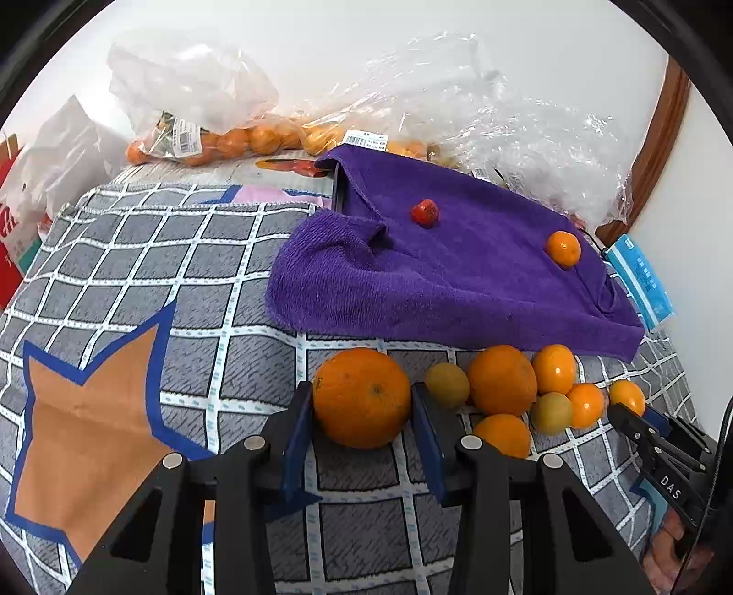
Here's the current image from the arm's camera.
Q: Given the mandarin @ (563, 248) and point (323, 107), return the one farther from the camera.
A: point (323, 107)
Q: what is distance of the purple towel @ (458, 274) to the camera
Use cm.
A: 19.8 cm
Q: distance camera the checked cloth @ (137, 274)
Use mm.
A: 140 mm
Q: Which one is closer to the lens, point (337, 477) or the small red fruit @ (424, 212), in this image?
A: point (337, 477)
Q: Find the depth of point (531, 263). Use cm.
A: 24.5 cm
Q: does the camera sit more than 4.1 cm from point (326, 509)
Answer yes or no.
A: yes
